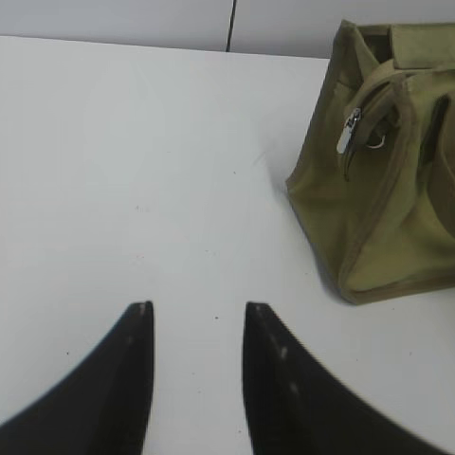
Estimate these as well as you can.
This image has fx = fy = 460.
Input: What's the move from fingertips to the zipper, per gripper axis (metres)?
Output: Right 0.133 m, up 0.027 m, forward 0.265 m.
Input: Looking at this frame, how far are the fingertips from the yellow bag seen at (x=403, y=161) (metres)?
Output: About 0.277 m.
